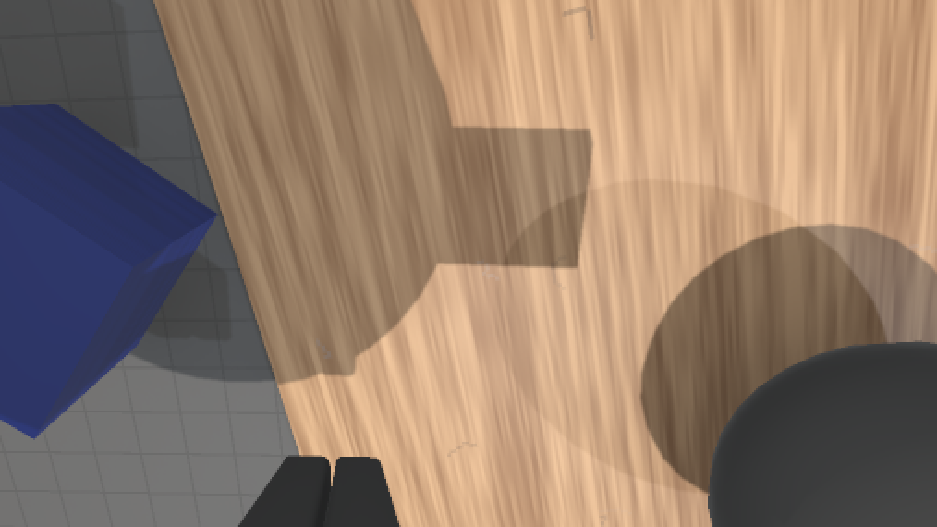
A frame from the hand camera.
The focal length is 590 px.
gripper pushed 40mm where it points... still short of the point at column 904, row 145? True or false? False.
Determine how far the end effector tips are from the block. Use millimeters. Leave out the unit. 58
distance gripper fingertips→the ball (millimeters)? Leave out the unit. 71
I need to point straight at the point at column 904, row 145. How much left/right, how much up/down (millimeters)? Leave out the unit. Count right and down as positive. [95, -52]
